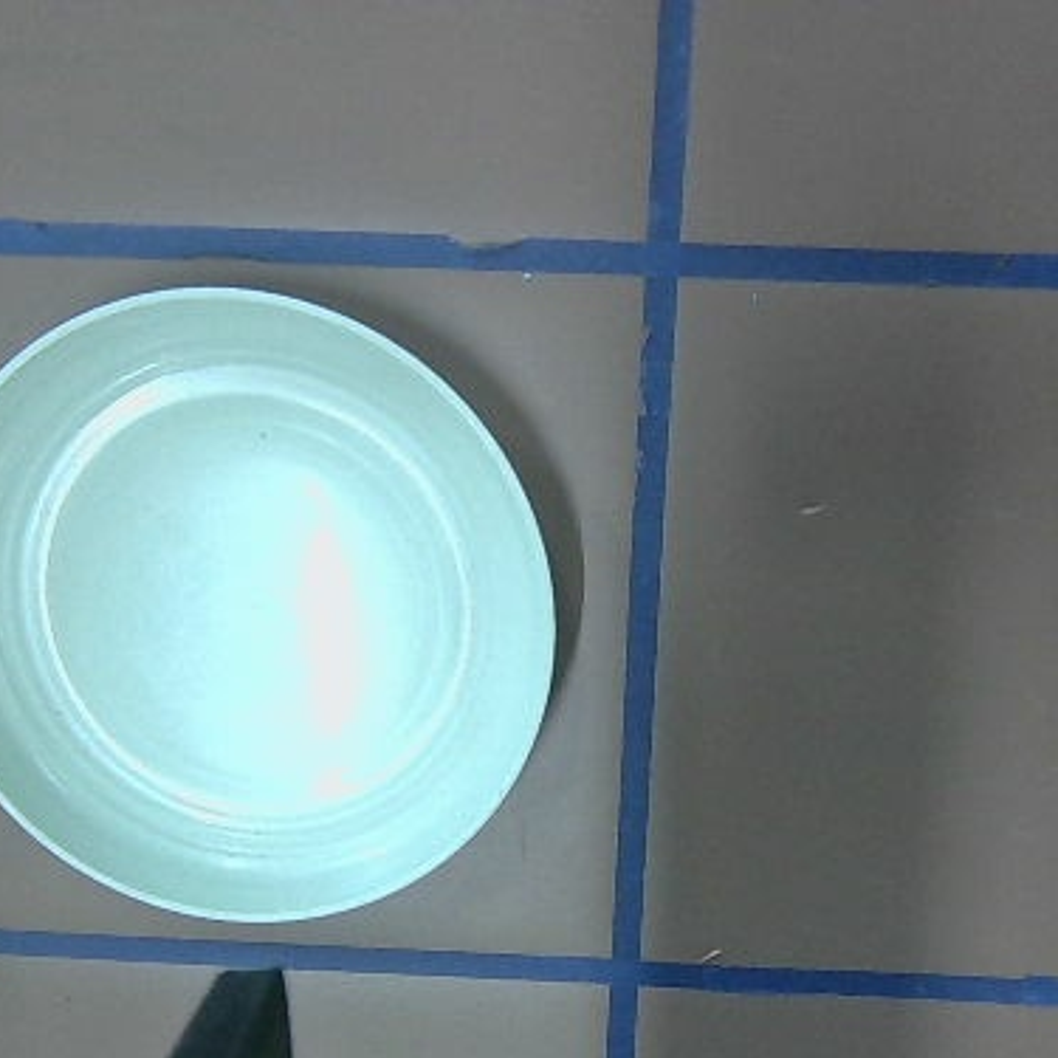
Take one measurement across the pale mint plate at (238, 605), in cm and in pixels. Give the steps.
Actual size ≈ 19.4 cm
Edge pixels: (234, 292), (234, 918)
Size in the image = 918 - 292 = 626 px
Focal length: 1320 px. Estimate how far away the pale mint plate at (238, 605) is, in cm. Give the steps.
Depth = focal length · actual size / size in the image = 1320 · 19.4 / 626 = 40.9 cm
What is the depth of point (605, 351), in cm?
39.9
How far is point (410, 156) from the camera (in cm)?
38.7
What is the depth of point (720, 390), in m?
0.40
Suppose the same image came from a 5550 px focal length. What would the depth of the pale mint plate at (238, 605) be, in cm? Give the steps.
Depth = focal length · actual size / size in the image = 5550 · 19.4 / 626 = 172.0 cm
